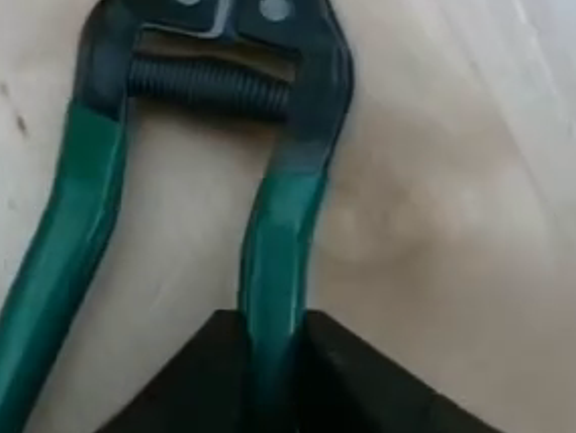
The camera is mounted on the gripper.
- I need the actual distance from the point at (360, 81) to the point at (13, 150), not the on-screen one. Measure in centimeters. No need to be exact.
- The distance is about 6 cm.
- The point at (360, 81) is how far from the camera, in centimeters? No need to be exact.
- The camera is 12 cm from the point at (360, 81).
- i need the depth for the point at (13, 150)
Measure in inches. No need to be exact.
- 4 in from the camera.
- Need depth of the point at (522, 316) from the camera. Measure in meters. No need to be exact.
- It's 0.12 m away.
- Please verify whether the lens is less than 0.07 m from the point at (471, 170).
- No.
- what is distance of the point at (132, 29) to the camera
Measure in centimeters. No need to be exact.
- I'd estimate 10 cm.
